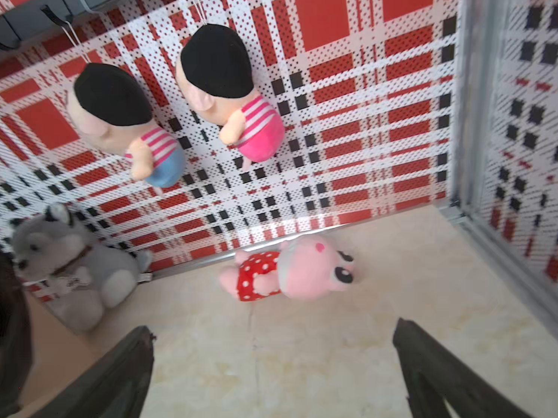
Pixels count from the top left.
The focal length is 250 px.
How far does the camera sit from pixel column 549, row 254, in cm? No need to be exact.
37
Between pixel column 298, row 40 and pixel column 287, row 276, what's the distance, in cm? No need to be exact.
33
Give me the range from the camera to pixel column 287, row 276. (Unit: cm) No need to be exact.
37
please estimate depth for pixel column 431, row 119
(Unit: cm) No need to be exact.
44
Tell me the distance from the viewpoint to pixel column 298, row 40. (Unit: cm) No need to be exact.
37
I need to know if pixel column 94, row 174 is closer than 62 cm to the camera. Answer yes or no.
Yes
